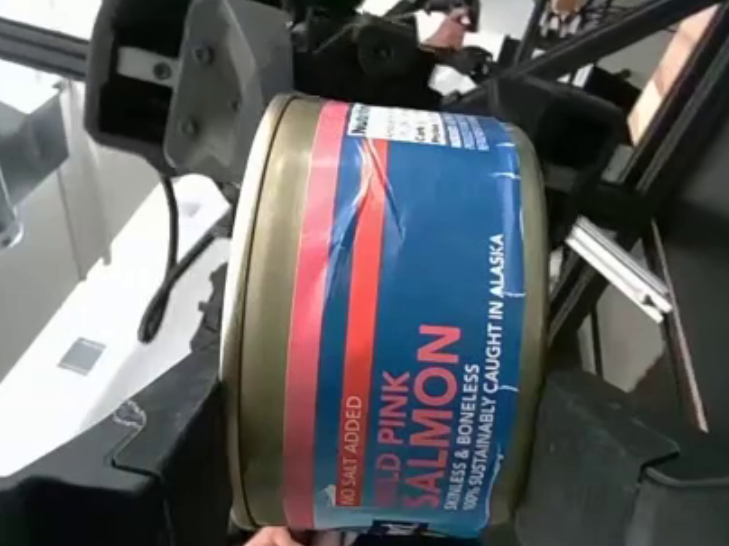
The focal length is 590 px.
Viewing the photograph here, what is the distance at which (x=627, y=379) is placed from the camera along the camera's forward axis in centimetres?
50.5

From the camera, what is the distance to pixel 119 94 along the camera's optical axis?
20.0 centimetres

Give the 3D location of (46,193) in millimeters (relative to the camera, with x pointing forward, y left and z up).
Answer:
(2809, 1600, 398)

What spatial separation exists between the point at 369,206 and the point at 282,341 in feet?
0.073

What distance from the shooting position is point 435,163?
0.088m

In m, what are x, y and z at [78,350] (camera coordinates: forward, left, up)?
(2.931, 1.480, -0.402)

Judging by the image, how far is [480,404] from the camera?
8.3cm

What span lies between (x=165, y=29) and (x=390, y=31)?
0.080m

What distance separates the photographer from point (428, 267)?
0.081m

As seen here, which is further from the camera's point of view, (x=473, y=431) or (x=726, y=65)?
(x=726, y=65)

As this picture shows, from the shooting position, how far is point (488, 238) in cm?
8.4

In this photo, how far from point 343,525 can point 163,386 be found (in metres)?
0.039

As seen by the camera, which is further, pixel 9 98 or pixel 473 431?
pixel 9 98

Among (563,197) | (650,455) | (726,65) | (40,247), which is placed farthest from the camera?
(40,247)

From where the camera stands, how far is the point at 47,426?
107.02 inches

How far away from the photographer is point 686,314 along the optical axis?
44.3 cm

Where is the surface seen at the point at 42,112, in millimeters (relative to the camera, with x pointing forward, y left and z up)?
(2611, 1512, 754)

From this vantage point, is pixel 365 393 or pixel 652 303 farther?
pixel 652 303

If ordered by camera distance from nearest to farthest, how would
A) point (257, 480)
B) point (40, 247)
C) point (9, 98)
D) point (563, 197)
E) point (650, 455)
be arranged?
point (650, 455) < point (257, 480) < point (563, 197) < point (9, 98) < point (40, 247)

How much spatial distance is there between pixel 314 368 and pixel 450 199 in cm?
3.1

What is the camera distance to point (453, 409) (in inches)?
3.25

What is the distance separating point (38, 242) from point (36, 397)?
0.777m
